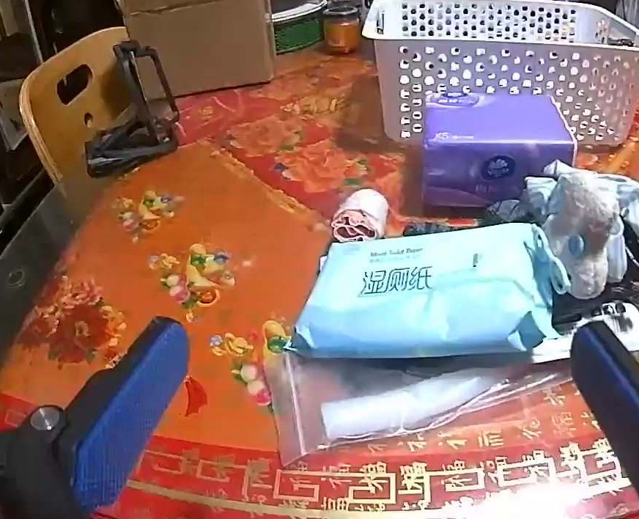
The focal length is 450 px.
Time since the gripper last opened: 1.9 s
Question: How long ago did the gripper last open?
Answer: 1.9 s ago

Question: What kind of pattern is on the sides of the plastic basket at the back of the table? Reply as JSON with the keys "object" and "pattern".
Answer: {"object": "plastic basket", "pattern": "rows of small holes"}

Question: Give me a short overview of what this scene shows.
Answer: A table with a red and orange floral covering is cluttered with household items, including a light blue pack of moist toilet paper, a purple box, a clear plastic bag and a rolled-up cloth. A light-coloured basket, a cardboard box and a jar sit towards the back, with a wooden chair back at the left. Two blue-padded gripper fingers reach in from the lower edges.

Question: How far does the wipes pack near (429, 296) sit from the white basket near (509, 58)? [centimetres]
Answer: 24.6 centimetres

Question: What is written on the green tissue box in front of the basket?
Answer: The box in front of the basket is purple, not green, and most of its lettering is too small to read clearly.

